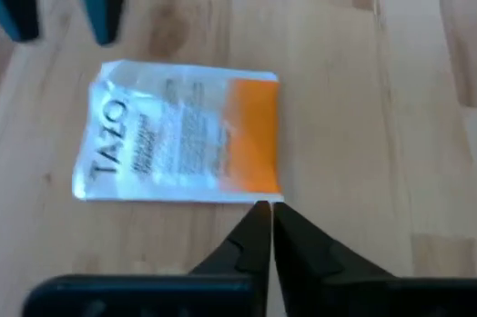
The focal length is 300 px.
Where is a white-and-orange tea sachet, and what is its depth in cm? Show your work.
Pixel: (181, 133)
Edges: (85, 129), (278, 133)
Size in pixels = sqrt((278 - 85)^2 + (133 - 129)^2) = 193 px
Real size: about 8.2 cm
Depth = focal length * real size / size in pixels = 300 * 8.2 / 193 = 12.7 cm
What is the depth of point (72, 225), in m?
0.110
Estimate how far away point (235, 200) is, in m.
0.121
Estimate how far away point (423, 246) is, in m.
0.126
